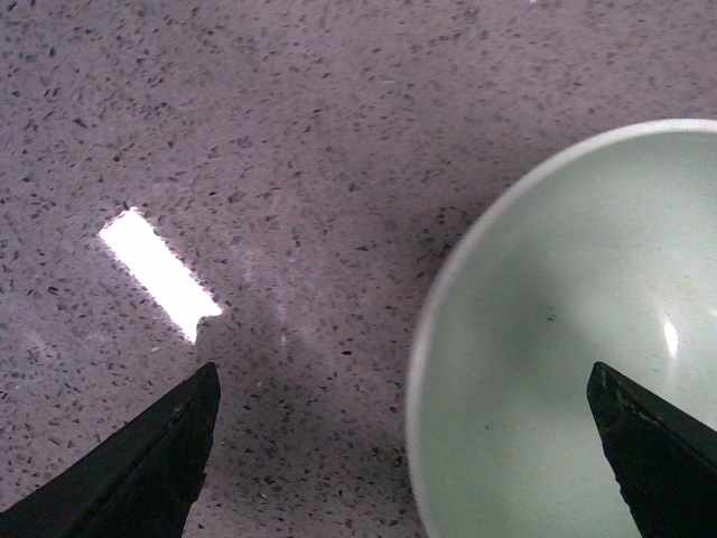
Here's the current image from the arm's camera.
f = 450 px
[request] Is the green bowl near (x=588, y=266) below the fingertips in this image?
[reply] no
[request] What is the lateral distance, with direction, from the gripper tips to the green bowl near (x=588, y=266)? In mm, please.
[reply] 65 to the right
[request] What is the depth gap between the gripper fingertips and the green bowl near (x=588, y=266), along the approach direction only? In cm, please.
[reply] 4.9
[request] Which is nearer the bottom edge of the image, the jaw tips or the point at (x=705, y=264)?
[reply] the jaw tips
